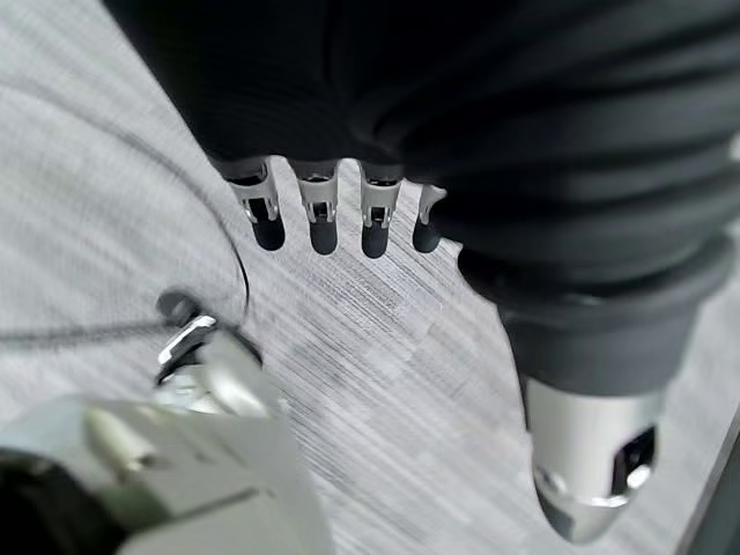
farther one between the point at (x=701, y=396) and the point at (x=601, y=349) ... The point at (x=701, y=396).
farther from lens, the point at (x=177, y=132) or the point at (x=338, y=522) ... The point at (x=338, y=522).
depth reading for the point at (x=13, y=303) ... 530 millimetres.
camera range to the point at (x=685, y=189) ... 56 millimetres.
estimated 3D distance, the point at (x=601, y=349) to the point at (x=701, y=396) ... 1233 millimetres.
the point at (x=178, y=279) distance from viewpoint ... 590 millimetres.
